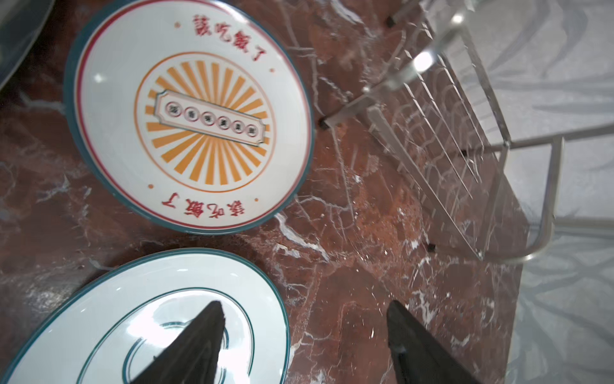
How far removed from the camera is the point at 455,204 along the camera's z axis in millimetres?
469

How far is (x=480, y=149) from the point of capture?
1.516 ft

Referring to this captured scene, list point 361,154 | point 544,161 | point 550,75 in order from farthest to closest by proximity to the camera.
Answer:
1. point 544,161
2. point 550,75
3. point 361,154

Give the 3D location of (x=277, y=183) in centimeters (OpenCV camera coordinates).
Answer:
(-3.1, -0.7, 23.4)

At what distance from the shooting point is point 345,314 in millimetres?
298

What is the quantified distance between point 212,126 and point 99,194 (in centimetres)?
10.1

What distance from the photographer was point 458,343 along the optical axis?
1.516 feet

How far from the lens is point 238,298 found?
213 millimetres

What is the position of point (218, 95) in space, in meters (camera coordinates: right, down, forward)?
(-0.086, -0.088, 0.212)

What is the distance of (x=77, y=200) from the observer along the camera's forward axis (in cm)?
16.1

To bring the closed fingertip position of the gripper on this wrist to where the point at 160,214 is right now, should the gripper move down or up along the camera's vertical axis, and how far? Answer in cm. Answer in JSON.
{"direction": "up", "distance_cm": 3.4}

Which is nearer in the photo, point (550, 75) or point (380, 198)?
point (380, 198)

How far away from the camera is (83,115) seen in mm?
150

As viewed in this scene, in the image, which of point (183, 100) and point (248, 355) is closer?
point (183, 100)

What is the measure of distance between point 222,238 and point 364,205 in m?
0.202

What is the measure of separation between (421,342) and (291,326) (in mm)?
219

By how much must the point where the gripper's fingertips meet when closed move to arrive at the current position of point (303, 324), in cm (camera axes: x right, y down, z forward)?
(-0.1, 10.2, 16.9)

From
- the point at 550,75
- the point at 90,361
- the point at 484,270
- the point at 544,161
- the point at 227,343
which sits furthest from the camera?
the point at 544,161

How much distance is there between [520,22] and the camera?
39.8cm

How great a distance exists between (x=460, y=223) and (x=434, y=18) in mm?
411

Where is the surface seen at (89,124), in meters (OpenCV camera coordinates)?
(-0.153, -0.044, 0.151)

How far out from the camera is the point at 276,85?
0.238 metres

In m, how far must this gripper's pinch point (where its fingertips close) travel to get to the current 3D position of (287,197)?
0.145

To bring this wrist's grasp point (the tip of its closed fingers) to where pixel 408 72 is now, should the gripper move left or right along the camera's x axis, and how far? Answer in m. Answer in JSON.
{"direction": "right", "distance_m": 0.087}

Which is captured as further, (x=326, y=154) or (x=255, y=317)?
(x=326, y=154)

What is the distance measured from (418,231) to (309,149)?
0.274m

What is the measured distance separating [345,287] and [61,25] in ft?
1.196
